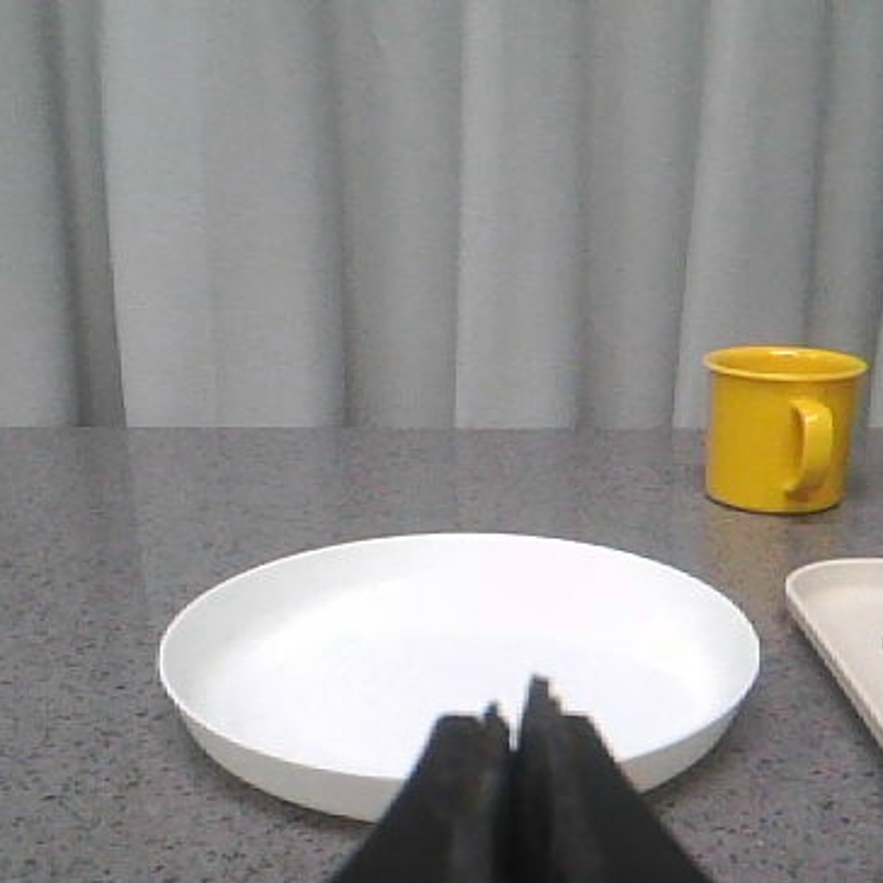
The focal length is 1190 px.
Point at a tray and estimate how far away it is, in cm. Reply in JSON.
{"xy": [314, 668], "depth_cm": 40.3}
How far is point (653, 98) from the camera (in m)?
0.690
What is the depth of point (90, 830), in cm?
30.7
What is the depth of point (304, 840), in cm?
30.3
